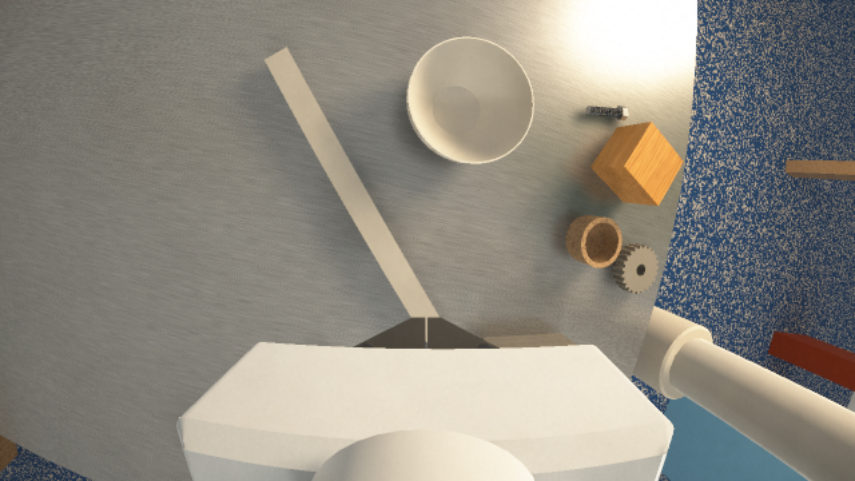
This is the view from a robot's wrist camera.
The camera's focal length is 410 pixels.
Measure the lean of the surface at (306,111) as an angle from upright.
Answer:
~90 degrees
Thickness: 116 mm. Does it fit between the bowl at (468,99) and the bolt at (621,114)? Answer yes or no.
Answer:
no
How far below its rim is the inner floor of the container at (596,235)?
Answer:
~21 mm
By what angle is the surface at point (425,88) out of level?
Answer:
~44 degrees
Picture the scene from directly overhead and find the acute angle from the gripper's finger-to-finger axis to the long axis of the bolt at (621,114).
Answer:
~3 degrees
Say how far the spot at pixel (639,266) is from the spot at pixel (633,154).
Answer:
~120 mm
